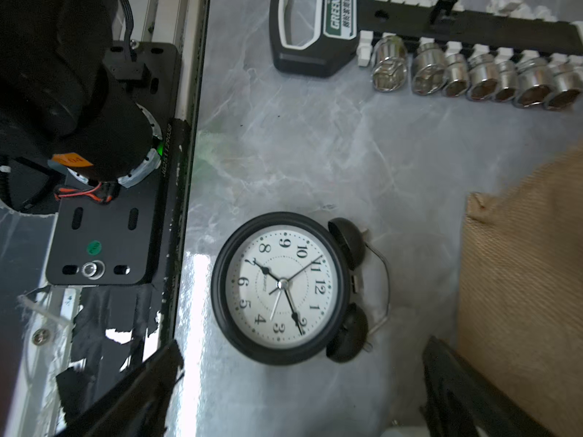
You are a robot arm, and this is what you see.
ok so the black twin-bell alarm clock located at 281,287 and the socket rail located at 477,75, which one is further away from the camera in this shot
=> That would be the socket rail.
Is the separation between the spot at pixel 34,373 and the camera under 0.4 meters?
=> Yes.
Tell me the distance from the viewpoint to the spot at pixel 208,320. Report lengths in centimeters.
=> Its depth is about 18.2 centimeters.
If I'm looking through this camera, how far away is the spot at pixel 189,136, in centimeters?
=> Roughly 21.6 centimeters.
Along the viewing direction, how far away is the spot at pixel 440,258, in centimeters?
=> I'd estimate 19.7 centimeters.
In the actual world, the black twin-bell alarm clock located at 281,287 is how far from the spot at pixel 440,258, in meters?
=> 0.135 meters
